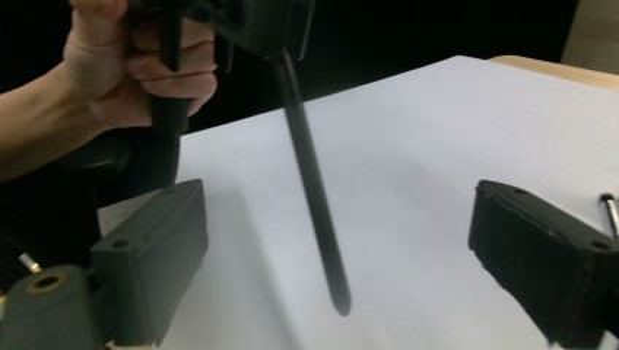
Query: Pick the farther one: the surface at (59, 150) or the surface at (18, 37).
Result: surface at (18, 37)
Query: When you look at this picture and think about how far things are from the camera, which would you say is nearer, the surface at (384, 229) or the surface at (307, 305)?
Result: surface at (307, 305)
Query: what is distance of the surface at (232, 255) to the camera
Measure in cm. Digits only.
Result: 25.3
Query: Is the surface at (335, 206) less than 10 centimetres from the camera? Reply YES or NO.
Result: NO
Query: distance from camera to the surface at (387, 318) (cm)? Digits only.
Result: 18.6
